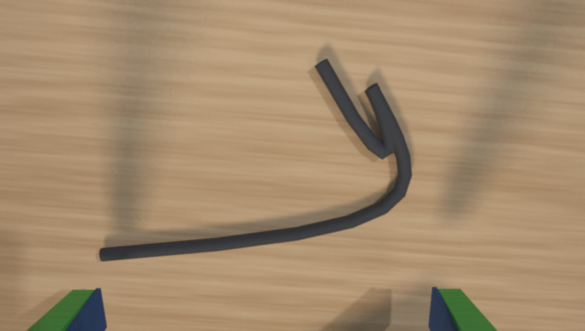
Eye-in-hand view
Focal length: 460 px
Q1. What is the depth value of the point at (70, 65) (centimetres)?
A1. 13.7 cm

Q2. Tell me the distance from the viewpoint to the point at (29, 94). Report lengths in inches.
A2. 5.5 in

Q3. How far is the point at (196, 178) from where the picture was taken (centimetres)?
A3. 14.8 cm

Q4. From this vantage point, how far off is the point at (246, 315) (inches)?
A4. 6.4 in

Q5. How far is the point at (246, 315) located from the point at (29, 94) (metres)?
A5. 0.100 m

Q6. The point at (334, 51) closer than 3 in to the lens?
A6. nope

